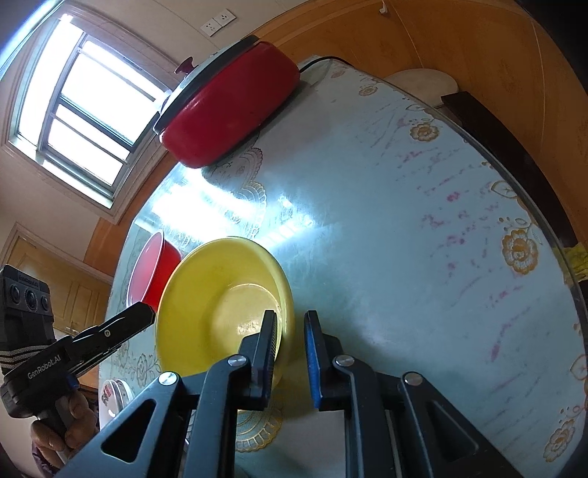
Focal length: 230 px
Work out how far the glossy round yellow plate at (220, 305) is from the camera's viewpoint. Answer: It's roughly 168 mm from the lens.
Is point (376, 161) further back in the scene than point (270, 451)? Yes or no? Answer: Yes.
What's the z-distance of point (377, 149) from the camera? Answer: It's about 173 mm away.
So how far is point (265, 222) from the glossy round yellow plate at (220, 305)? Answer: Best guess: 95 mm.
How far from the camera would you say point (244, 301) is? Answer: It's roughly 161 mm from the lens.
